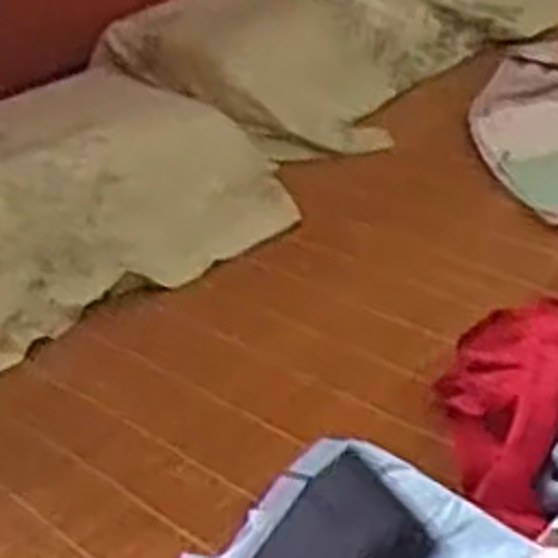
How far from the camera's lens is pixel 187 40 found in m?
1.46

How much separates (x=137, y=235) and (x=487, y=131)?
15.67 inches

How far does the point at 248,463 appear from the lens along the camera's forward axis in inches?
35.60

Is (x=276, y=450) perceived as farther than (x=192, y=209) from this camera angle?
No

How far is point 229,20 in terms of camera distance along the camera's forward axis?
1498mm

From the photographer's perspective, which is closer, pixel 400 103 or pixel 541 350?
pixel 541 350

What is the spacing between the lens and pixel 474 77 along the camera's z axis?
1.41m

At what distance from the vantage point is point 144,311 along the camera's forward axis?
3.454 ft

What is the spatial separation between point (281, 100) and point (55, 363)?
50.8 centimetres

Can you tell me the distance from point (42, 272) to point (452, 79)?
0.60 metres

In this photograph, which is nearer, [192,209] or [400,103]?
[192,209]

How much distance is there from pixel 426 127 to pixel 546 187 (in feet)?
0.54

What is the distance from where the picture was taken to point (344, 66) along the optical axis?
1.41m

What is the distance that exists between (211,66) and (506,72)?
1.104 feet

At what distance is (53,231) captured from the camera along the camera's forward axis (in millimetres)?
1057

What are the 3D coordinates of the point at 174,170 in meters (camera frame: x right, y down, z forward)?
(-0.102, -0.107, 1.203)

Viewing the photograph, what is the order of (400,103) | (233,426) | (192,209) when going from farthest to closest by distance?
1. (400,103)
2. (192,209)
3. (233,426)

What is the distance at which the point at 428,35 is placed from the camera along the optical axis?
1.47 m

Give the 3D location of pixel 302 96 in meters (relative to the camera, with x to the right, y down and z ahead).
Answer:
(0.027, -0.206, 1.392)

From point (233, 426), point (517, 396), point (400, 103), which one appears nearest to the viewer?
point (517, 396)

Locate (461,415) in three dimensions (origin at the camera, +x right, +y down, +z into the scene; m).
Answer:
(0.119, 0.090, 0.806)

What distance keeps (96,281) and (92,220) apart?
69 millimetres

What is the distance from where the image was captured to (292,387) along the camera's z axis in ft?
3.07
